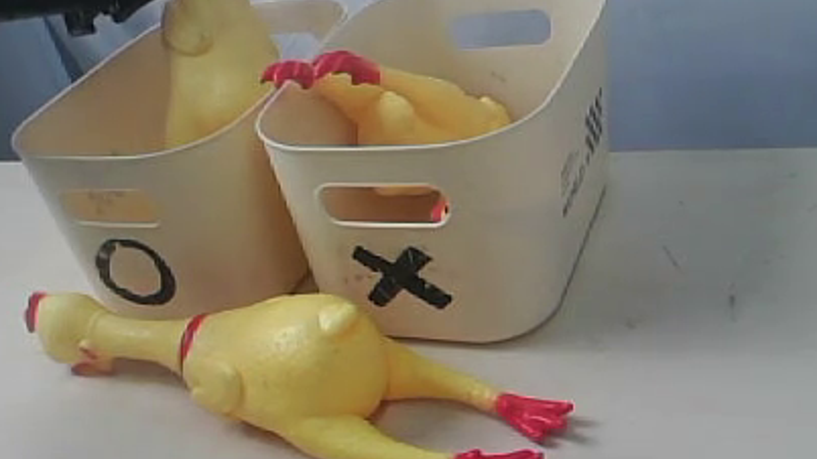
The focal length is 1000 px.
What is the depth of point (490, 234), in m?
0.549
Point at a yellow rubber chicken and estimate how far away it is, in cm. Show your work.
Pixel: (301, 368)
Edge pixels: (273, 431), (321, 296)
Apparent span = sqrt((321 - 273)^2 + (431 - 296)^2) = 143 px
True span ≈ 8.1 cm
Depth = focal length * true span / apparent span = 1000 * 8.1 / 143 = 56.6 cm
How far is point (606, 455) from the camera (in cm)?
51.1
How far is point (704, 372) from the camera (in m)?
0.543
